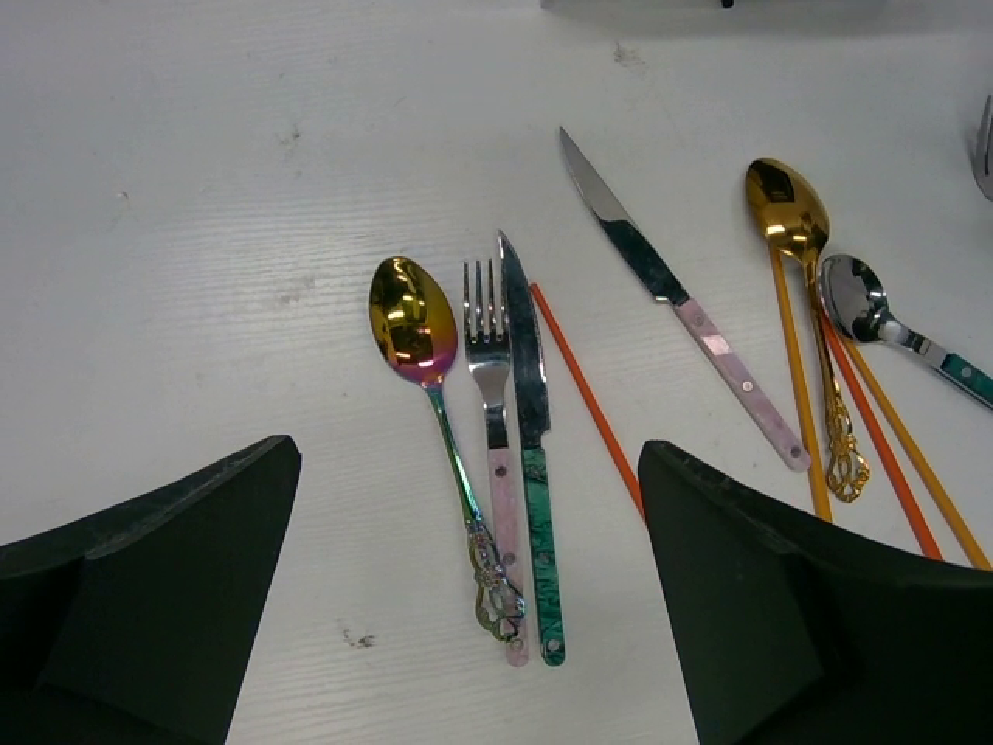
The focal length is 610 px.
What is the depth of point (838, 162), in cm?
35.4
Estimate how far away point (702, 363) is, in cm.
34.0
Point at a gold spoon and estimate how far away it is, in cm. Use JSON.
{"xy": [792, 216], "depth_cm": 33.5}
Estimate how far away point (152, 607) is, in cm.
8.7
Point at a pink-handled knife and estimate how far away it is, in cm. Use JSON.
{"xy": [612, 216], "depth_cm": 34.0}
